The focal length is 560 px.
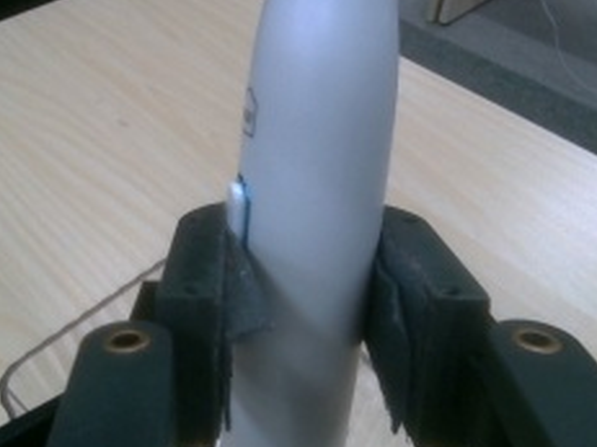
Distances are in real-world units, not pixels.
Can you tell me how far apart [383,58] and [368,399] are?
0.662ft

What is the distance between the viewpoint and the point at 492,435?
2.80 inches

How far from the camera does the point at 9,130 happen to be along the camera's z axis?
35.2 cm

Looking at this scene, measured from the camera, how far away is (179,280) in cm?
7.5

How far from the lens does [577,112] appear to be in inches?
58.94

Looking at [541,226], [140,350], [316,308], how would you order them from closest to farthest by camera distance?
1. [140,350]
2. [316,308]
3. [541,226]

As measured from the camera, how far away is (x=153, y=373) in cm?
6.2

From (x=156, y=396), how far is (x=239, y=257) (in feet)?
0.109

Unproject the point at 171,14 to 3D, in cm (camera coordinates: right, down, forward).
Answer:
(-10.6, -17.5, 45.7)

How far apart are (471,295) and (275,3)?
0.161ft

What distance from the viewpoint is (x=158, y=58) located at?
414 millimetres

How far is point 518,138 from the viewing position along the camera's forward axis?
0.381 meters

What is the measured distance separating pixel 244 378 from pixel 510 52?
69.15 inches

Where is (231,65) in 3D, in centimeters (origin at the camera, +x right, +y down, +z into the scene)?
(-5.0, -11.7, 41.2)

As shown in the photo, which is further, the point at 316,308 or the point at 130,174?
the point at 130,174

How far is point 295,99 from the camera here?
80 mm

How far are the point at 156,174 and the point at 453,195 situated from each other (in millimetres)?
178

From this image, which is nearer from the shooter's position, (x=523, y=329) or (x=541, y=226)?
(x=523, y=329)

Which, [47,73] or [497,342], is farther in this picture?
[47,73]

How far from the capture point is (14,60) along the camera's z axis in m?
0.402

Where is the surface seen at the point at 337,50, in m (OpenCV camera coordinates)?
(0.005, -0.024, 0.078)

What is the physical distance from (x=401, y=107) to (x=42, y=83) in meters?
0.255

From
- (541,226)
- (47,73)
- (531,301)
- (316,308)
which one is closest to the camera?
(316,308)
